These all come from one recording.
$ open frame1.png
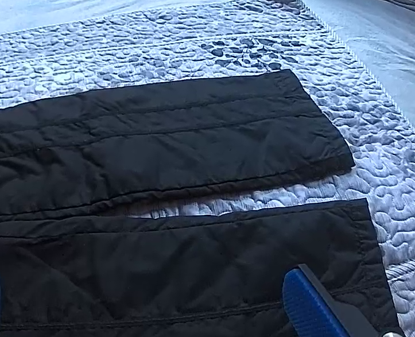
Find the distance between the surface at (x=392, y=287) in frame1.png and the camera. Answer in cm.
33.0 centimeters
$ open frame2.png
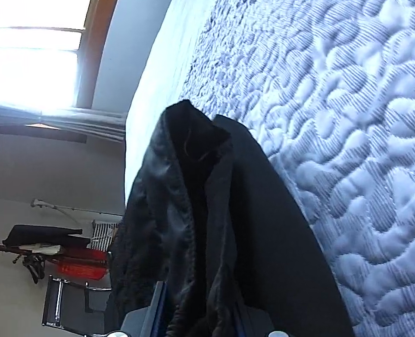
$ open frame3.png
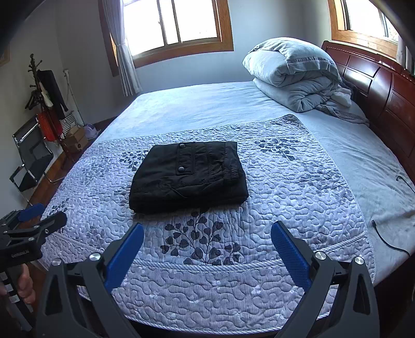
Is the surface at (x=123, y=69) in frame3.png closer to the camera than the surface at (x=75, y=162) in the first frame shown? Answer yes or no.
no
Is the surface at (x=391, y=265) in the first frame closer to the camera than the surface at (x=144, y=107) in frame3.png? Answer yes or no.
yes
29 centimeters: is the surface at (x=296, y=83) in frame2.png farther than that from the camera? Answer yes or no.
no
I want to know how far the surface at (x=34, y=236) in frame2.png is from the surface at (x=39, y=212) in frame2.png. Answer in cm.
72.2 centimeters
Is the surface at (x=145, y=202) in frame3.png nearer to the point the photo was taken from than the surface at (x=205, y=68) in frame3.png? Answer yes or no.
yes
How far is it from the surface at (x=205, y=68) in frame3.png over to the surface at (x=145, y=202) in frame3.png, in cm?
197.7 centimeters
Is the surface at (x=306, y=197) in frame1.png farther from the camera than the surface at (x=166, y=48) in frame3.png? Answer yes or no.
no
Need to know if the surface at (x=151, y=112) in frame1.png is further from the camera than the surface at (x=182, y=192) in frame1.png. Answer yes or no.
yes
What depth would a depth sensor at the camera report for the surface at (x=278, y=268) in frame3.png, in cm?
27.7 centimeters
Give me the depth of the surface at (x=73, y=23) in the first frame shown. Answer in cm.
66.7 centimeters
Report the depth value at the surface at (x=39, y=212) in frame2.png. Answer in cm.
243.2 centimeters
